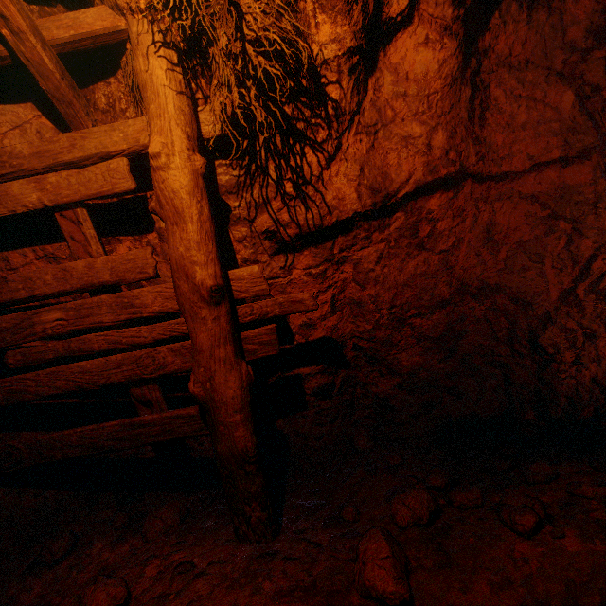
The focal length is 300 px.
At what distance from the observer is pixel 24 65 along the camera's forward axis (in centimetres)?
229

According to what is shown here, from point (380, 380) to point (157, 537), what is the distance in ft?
7.90

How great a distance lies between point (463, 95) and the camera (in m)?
2.63

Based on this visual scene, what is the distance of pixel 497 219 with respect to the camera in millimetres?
2934

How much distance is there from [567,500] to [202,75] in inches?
159

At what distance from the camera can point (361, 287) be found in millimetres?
2930

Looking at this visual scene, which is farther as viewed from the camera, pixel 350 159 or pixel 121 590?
pixel 350 159

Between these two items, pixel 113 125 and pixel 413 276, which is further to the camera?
pixel 413 276

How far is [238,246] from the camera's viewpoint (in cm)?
277

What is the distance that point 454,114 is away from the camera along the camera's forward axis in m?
2.62

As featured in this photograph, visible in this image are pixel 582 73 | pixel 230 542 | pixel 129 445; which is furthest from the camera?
pixel 582 73

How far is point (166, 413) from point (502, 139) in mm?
3832

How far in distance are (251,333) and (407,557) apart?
1.84 metres

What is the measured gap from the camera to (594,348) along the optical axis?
9.73 feet

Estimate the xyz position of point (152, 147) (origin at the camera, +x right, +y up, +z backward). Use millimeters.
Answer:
(-1012, 1050, -2043)

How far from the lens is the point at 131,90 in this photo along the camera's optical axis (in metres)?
2.55

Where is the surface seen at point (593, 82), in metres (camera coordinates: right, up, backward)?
(2.55, 1.94, -2.66)

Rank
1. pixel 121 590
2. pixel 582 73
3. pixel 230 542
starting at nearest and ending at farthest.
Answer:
pixel 121 590 < pixel 230 542 < pixel 582 73

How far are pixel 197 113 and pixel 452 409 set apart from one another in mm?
3623

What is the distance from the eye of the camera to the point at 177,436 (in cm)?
246

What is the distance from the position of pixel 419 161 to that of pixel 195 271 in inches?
83.8

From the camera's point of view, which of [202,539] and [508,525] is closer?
[508,525]

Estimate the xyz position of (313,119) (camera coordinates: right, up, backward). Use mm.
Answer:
(87, 1470, -2432)
